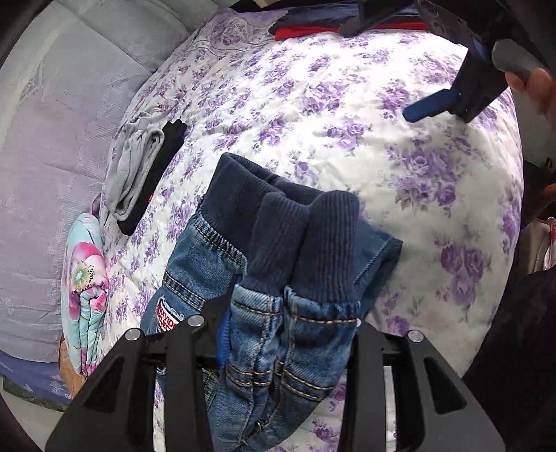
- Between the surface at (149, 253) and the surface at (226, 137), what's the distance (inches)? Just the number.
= 9.7
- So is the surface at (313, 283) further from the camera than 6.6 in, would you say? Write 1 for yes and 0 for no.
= 0
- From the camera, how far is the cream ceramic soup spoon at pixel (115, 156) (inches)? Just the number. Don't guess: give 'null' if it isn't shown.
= null
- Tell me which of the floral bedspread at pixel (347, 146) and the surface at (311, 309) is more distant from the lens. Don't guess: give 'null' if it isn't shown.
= floral bedspread at pixel (347, 146)
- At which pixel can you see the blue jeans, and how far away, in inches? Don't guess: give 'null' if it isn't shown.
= (278, 313), 3.0 in
